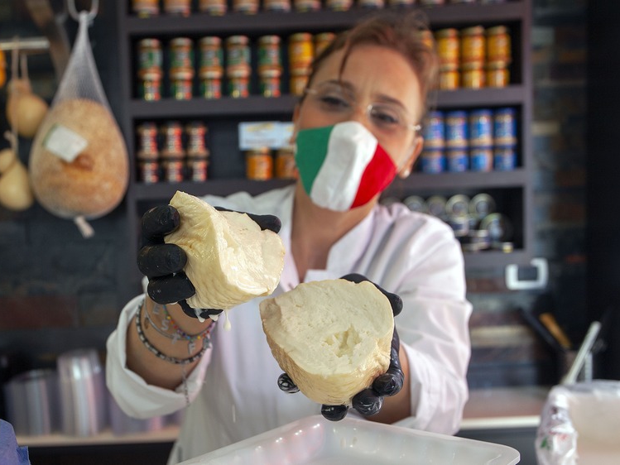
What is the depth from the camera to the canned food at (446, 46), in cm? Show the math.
Edges: (446, 28), (450, 69)
True size across the line of sight ≈ 14.4 cm
Size in the image = sqrt((450 - 446)^2 + (69 - 28)^2) = 41 px
Focal length ≈ 600 px
Depth = focal length * true size / size in the image = 600 * 14.4 / 41 = 210.7 cm
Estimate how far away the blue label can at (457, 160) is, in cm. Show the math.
Edges: (457, 149), (457, 172)
True size across the line of sight ≈ 8.3 cm
Size in the image = 172 - 149 = 23 px
Depth = focal length * true size / size in the image = 600 * 8.3 / 23 = 216.5 cm
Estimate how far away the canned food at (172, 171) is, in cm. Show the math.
Edges: (172, 159), (172, 183)
True size across the line of sight ≈ 8.4 cm
Size in the image = 183 - 159 = 24 px
Depth = focal length * true size / size in the image = 600 * 8.4 / 24 = 210.0 cm
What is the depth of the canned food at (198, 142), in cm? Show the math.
Edges: (197, 122), (198, 158)
True size across the line of sight ≈ 12.8 cm
Size in the image = sqrt((198 - 197)^2 + (158 - 122)^2) = 36 px
Depth = focal length * true size / size in the image = 600 * 12.8 / 36 = 213.3 cm
